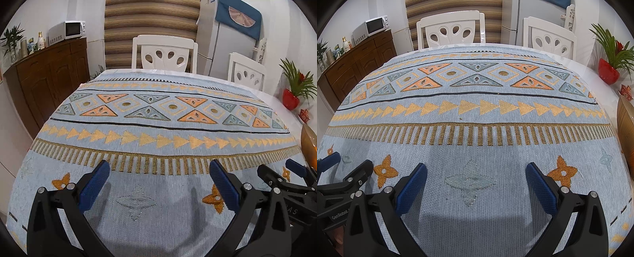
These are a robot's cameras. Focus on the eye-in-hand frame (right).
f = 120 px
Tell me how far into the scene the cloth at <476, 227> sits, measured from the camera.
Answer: 7.8 centimeters
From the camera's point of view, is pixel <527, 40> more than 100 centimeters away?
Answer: nope
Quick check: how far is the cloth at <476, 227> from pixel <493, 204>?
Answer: 2.6 centimeters
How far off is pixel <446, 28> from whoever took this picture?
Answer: 45.8 centimeters
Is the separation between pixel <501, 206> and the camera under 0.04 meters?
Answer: nope
